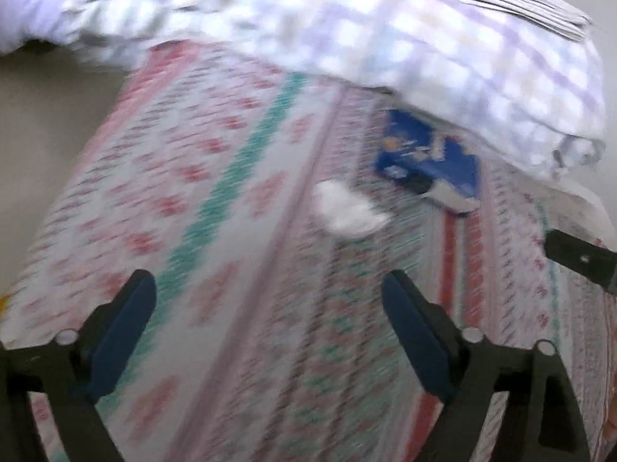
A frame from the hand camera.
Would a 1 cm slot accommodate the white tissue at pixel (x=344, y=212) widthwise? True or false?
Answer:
false
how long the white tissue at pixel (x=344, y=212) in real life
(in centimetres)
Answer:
4.3
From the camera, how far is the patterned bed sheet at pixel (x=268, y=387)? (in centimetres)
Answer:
12.2
